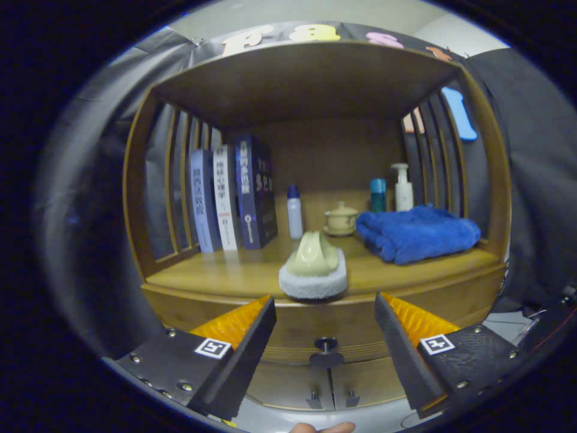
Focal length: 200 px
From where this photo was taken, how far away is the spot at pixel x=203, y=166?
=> 40.0 centimetres
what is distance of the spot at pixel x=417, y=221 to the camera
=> 27.3 centimetres
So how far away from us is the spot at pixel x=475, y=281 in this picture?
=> 15.0 centimetres
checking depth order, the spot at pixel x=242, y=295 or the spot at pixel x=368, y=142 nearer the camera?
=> the spot at pixel x=242, y=295
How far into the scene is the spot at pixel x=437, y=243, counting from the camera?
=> 20.6 centimetres
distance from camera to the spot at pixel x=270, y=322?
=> 12.2 centimetres
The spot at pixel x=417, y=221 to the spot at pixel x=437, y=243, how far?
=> 7.5 centimetres
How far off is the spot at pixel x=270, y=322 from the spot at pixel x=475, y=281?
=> 25.0 centimetres
